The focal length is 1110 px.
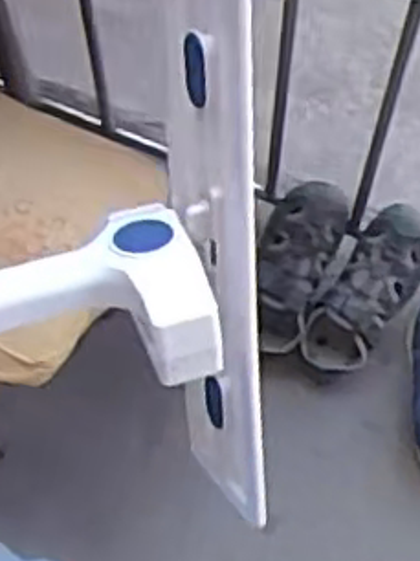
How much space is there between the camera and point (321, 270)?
1492mm

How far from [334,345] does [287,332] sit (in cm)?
6.9

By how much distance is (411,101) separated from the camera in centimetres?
262.7

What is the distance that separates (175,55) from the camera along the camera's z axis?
726 millimetres

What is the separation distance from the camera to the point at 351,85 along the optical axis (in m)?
2.715

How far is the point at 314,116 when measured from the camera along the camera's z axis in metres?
2.733

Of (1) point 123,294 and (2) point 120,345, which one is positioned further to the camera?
(2) point 120,345

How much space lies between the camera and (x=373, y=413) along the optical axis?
5.024ft

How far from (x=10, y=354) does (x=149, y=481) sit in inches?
19.04

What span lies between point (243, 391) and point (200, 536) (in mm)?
764

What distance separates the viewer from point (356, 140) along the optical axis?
2.669m

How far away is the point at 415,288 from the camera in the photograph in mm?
1507

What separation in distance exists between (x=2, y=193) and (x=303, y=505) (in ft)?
2.049

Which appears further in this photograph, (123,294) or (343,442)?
(343,442)

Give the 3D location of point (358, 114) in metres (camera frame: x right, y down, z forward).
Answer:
(0.364, -0.406, 2.707)

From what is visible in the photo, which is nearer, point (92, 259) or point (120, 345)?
point (92, 259)

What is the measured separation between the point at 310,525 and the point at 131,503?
0.821 ft

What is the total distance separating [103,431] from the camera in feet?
5.116

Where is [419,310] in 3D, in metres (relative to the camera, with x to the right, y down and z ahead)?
(0.287, 0.042, 1.511)

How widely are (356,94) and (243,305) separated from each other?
78.70 inches

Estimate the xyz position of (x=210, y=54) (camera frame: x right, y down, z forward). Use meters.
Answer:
(0.000, -0.142, 0.700)
